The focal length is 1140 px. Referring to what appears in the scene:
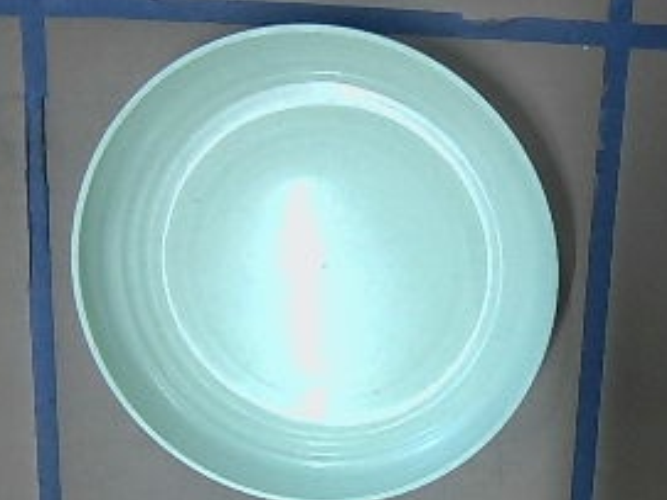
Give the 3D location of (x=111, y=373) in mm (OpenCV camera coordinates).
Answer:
(-93, 53, 504)

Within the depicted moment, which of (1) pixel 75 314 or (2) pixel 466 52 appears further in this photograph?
(1) pixel 75 314

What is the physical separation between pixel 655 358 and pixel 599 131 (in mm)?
100

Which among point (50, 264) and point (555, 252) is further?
point (50, 264)

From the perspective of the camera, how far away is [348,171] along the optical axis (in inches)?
19.36

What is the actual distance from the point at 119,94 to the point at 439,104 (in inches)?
5.34

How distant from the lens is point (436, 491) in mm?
501

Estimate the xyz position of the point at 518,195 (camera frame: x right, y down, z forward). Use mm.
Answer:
(77, -23, 478)

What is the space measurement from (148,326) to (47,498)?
0.10 meters

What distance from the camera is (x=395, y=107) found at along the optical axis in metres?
0.48

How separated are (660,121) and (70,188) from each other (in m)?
0.25

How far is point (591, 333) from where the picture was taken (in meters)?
0.48

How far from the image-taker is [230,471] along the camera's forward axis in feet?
1.65

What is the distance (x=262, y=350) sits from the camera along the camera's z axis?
0.51 meters

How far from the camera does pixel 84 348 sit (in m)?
0.52

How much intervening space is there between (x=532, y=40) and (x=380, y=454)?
7.43 inches

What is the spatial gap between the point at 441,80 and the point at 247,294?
0.406ft

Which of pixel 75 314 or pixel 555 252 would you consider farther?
pixel 75 314

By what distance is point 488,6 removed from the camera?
1.572 ft

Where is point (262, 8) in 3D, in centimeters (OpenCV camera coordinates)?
(-2.8, -9.9, 49.5)

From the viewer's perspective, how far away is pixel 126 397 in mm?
503
